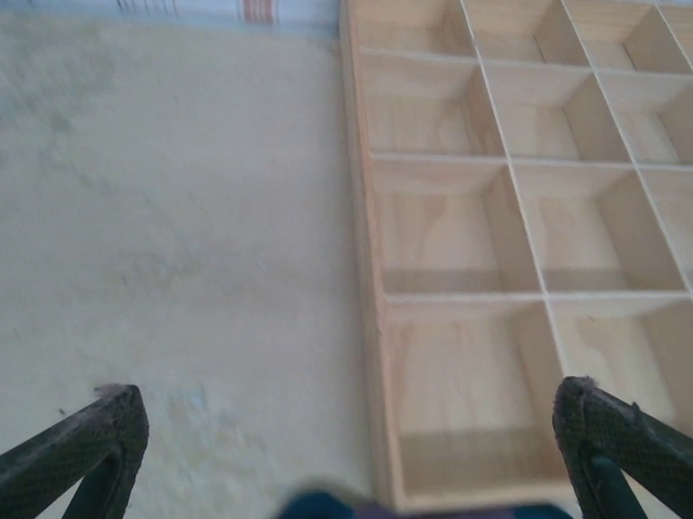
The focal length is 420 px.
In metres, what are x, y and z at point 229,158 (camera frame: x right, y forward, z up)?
(-0.092, 0.343, 0.080)

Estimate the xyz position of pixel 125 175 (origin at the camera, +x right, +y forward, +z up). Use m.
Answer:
(-0.168, 0.325, 0.063)

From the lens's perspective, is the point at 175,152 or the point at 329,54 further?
the point at 329,54

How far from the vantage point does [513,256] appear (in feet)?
1.010

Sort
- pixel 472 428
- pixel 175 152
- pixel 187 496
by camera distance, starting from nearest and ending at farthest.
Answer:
pixel 187 496 → pixel 472 428 → pixel 175 152

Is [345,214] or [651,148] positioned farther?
[651,148]

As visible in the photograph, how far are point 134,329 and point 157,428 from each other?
66 millimetres

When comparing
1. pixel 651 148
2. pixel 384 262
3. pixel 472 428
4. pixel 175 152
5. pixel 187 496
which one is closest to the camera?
pixel 187 496

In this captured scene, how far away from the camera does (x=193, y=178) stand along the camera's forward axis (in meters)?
0.331

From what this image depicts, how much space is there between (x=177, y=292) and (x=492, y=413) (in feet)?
0.749

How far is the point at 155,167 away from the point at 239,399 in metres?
0.193

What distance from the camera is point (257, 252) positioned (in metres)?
0.311

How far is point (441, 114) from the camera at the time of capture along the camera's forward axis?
0.388 metres

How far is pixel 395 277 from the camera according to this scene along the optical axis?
313 millimetres

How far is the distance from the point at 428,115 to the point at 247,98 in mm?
164

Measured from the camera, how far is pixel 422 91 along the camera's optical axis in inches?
15.25

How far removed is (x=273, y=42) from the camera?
1.339 feet

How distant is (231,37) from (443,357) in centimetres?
35.1

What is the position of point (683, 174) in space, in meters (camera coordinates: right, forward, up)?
(0.280, 0.343, 0.068)

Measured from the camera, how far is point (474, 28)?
0.444 meters

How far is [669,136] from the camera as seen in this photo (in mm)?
416

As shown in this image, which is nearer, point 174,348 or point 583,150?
point 174,348

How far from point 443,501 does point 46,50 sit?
465 millimetres
